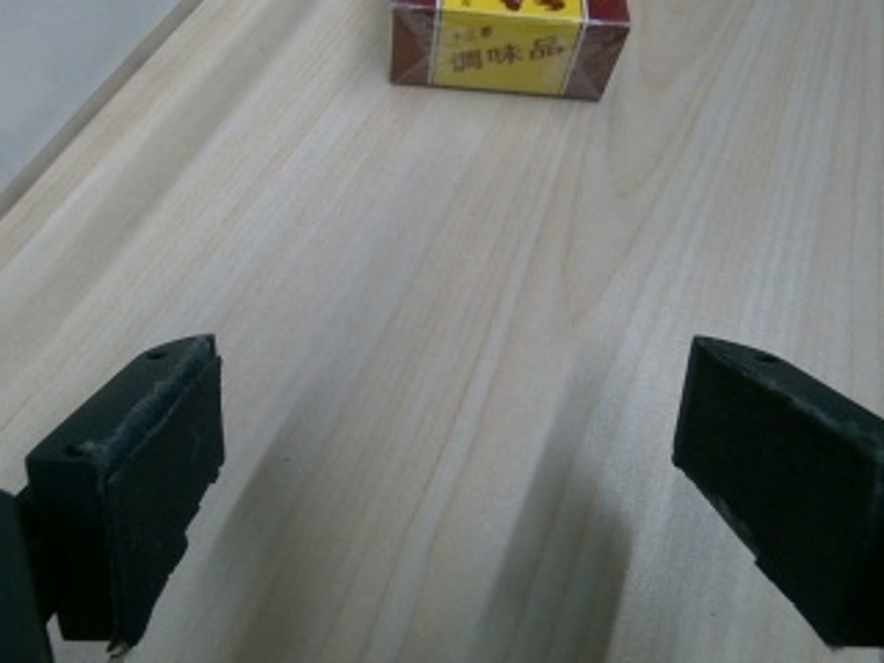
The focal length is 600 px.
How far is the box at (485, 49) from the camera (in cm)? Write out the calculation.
Actual size ~ 5.8 cm
Endpoints: (393, 49), (620, 49)
Size in the image = 620 - 393 = 227 px
Depth = focal length * actual size / size in the image = 600 * 5.8 / 227 = 15.3 cm
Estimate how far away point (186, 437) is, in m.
0.079
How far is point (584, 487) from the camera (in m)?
0.117
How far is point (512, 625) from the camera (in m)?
0.106
